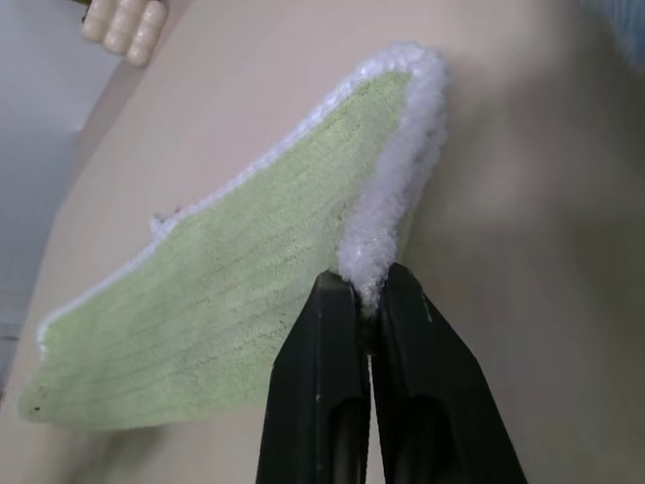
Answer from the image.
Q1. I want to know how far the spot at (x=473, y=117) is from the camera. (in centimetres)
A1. about 11.0 centimetres

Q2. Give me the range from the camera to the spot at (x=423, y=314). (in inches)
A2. about 2.8 inches

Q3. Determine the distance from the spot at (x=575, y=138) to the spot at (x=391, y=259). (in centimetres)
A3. about 5.5 centimetres

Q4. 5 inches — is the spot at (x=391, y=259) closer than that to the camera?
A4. yes

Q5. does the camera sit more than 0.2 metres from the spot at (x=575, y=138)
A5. no

